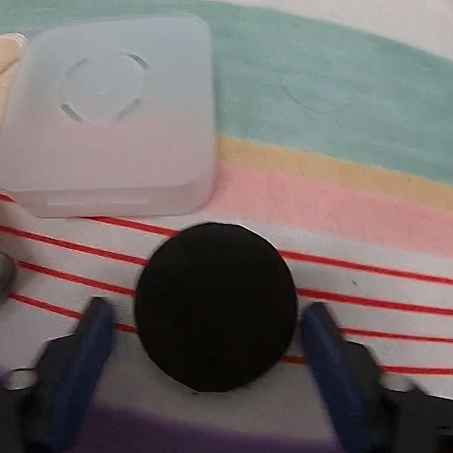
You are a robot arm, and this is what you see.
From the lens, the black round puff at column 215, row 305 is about 11.5 centimetres away.
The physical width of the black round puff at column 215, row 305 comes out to 5.4 centimetres.
